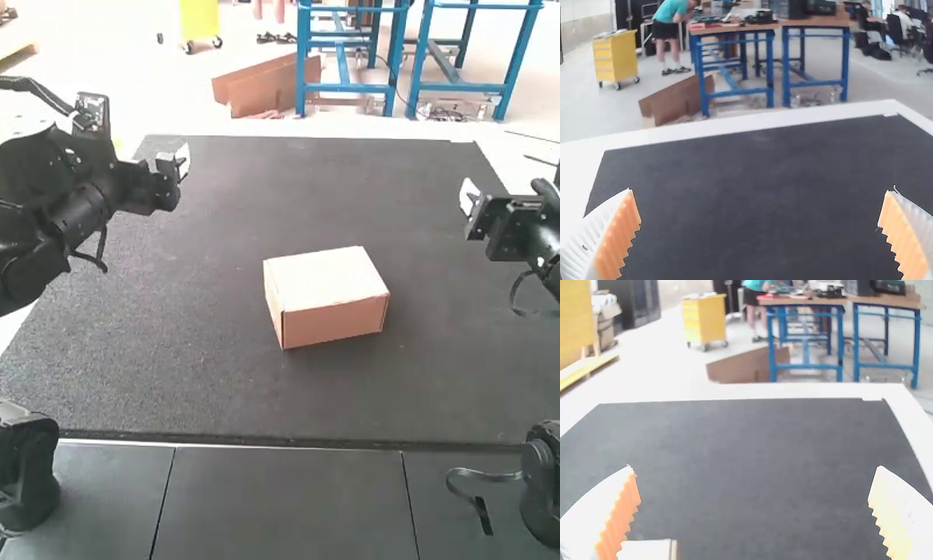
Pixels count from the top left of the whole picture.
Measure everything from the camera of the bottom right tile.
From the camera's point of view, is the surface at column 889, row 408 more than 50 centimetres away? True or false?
true
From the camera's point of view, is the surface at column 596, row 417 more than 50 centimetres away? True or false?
true
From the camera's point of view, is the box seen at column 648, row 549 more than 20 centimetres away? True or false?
true
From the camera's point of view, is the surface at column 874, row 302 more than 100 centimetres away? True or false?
true
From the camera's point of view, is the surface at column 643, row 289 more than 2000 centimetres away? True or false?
false
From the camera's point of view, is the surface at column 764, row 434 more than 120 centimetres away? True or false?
false
